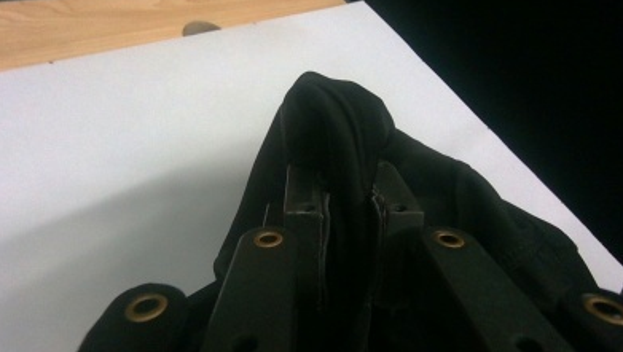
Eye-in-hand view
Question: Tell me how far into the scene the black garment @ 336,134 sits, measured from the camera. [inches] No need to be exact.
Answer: 4 inches

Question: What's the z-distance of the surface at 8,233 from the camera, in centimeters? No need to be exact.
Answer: 20 centimeters

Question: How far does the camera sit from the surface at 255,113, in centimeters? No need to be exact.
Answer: 32 centimeters

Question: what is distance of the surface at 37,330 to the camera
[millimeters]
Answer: 183 millimeters

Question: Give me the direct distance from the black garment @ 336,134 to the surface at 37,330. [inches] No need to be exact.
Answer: 8 inches

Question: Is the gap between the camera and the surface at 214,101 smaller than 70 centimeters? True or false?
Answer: True

